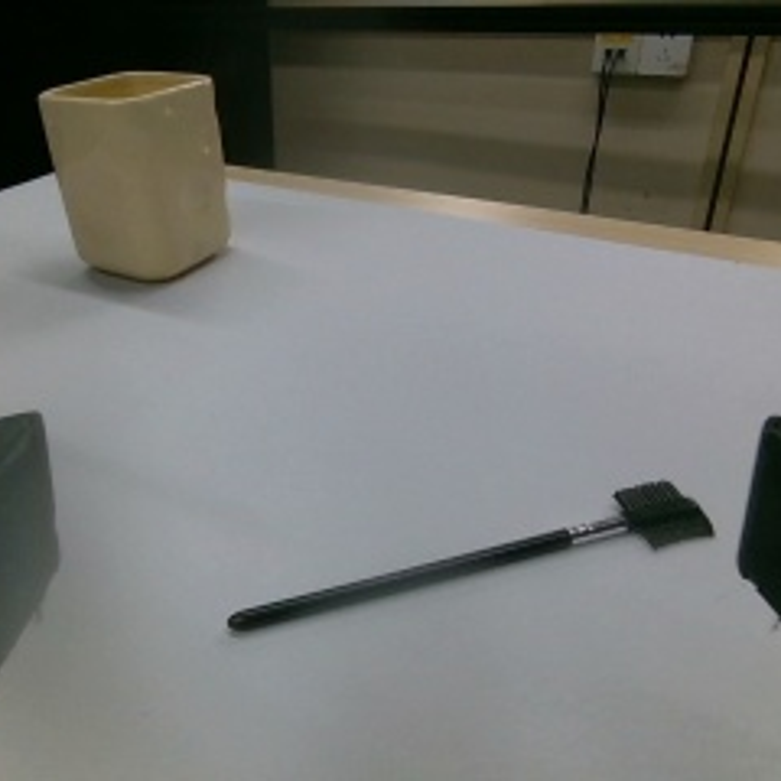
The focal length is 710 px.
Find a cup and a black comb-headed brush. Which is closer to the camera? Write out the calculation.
Cup: pixel (131, 131), depth ≈ 38.6 cm
Black comb-headed brush: pixel (658, 512), depth ≈ 24.1 cm
Comparison: 24.1 < 38.6
Answer: black comb-headed brush
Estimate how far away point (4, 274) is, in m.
0.473
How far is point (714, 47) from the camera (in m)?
1.270
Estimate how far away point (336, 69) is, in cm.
166.3
